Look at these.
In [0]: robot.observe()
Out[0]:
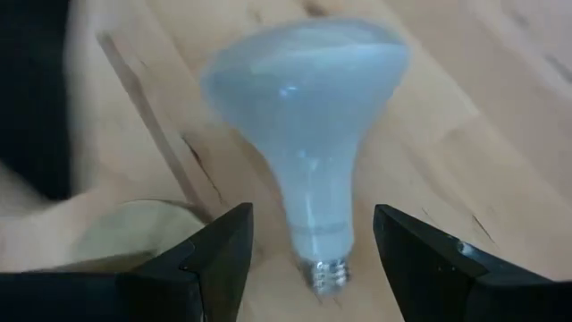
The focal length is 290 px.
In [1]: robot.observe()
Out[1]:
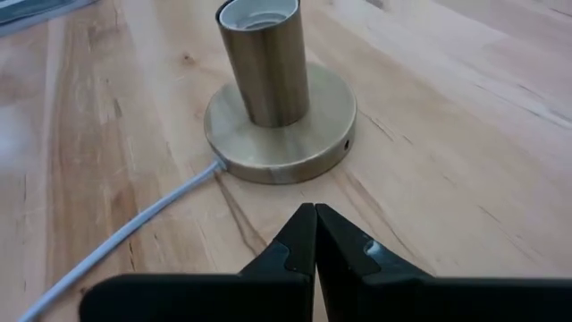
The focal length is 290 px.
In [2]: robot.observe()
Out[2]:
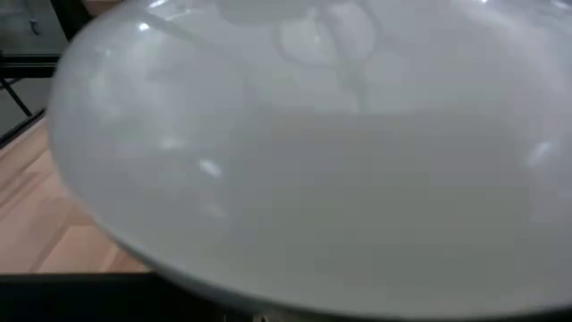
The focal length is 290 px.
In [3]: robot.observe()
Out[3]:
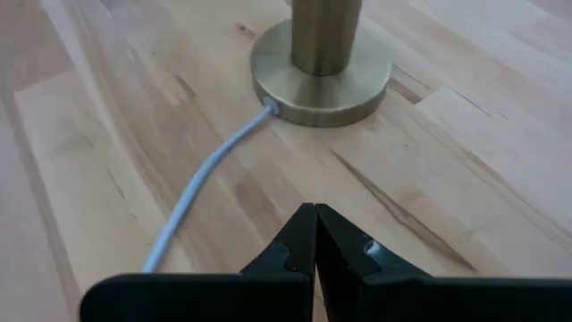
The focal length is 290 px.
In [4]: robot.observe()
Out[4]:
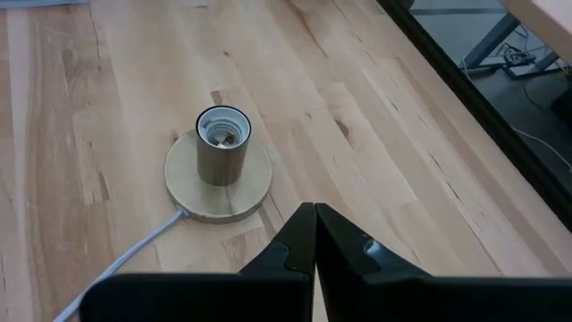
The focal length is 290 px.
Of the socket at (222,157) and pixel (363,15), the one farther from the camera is pixel (363,15).
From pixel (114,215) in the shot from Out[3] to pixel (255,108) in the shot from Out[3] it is 0.102 m.
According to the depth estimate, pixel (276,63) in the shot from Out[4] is 0.361 m from the camera.
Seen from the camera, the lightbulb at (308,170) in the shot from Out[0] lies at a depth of 0.130 m.
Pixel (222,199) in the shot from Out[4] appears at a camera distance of 0.248 m.
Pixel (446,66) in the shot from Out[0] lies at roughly 0.175 m from the camera.
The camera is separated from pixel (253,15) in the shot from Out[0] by 0.194 m.
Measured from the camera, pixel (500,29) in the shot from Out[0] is 0.176 m away.
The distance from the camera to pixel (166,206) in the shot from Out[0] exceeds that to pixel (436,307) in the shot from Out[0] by 0.106 m.
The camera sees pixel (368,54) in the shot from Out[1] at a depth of 0.227 m.
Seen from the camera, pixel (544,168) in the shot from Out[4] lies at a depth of 0.380 m.
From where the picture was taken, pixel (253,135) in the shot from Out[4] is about 0.297 m away.
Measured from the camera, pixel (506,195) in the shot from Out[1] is 0.142 m away.
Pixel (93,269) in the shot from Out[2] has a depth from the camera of 0.200 m.
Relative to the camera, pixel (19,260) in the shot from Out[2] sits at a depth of 0.205 m.
